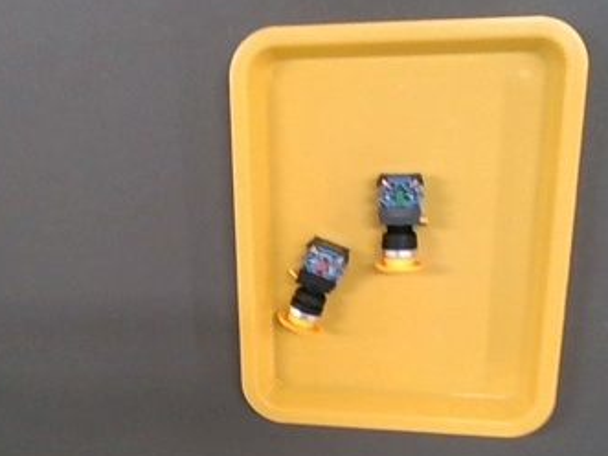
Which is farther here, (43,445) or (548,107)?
(43,445)

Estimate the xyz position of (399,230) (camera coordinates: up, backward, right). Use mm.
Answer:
(-3, -580, 75)

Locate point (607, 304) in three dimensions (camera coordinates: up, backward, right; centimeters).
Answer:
(-6.4, -59.7, 24.7)

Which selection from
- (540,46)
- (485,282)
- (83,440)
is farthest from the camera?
(83,440)

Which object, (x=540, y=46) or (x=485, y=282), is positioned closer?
(x=540, y=46)

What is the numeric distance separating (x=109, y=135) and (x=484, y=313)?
36.0 centimetres

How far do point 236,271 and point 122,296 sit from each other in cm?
11.5

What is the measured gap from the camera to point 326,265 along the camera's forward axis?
23.21 inches

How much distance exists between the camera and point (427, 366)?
62.6 cm

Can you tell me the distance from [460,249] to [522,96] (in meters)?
0.127

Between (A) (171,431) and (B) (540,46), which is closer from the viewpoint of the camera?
(B) (540,46)

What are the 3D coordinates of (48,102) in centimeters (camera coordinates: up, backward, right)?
(11.2, -63.3, -22.8)

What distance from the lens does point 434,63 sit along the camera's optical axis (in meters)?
0.579

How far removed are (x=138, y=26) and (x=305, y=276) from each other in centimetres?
25.2

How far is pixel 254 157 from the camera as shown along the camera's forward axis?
0.592 meters

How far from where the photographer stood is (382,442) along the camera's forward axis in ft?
2.127

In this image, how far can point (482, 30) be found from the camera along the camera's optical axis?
0.554m

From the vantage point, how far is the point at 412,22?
56.1 centimetres

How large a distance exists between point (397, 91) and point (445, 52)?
0.148 feet

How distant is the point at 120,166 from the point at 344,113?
20.3 cm

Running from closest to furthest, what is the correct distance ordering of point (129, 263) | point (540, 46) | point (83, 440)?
1. point (540, 46)
2. point (129, 263)
3. point (83, 440)

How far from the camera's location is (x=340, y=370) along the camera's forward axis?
638 millimetres

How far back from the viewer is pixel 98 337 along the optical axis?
67.0cm
